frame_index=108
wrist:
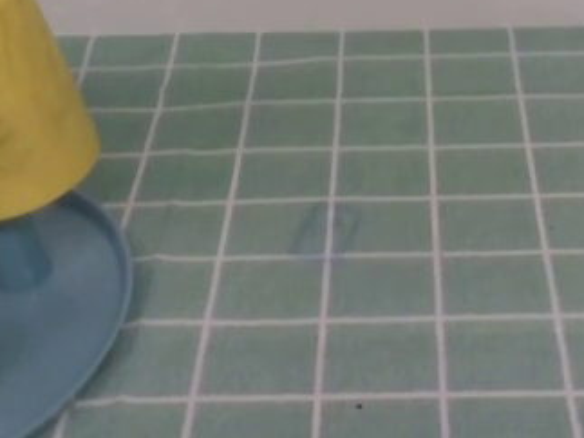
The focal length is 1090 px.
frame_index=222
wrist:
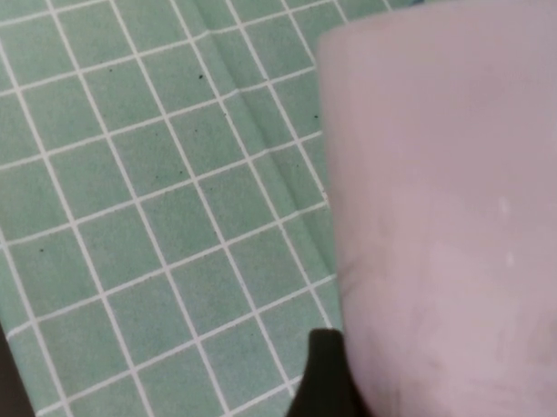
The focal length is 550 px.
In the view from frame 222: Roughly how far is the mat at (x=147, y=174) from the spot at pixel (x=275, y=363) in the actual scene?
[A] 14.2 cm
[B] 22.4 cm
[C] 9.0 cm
[A]
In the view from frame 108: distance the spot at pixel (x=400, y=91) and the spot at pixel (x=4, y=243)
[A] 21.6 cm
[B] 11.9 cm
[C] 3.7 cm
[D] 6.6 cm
[A]
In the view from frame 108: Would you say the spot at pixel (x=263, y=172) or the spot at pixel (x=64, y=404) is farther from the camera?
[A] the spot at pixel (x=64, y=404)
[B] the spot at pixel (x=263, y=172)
[B]
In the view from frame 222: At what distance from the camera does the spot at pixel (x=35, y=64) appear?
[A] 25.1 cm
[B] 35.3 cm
[B]
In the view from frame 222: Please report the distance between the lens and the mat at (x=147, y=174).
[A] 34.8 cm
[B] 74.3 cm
[A]
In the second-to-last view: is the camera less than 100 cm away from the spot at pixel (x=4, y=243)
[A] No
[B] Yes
[B]
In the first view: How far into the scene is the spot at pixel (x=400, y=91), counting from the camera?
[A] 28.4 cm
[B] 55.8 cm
[B]
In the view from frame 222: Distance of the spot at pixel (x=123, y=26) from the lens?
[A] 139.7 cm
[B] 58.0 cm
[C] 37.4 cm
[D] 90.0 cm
[C]
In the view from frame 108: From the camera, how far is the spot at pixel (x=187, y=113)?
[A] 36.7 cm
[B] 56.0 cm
[B]
